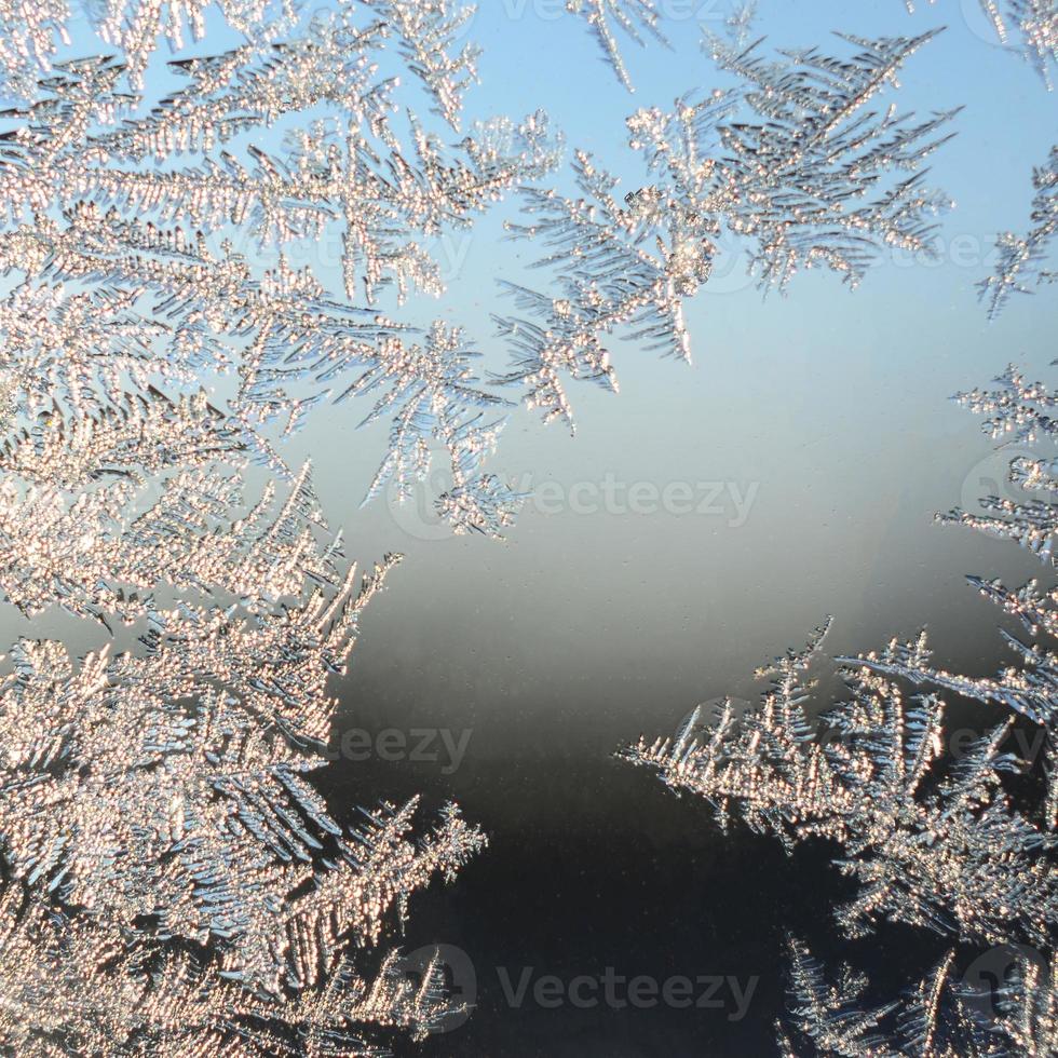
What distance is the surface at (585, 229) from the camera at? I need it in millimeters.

about 80 mm

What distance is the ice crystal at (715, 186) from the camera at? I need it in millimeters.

about 79 mm

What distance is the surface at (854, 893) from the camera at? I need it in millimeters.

about 83 mm

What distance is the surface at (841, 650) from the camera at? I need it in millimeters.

about 82 mm

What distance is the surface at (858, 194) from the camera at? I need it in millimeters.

about 79 mm

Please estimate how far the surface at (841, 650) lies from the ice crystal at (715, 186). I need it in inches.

about 1.5 in

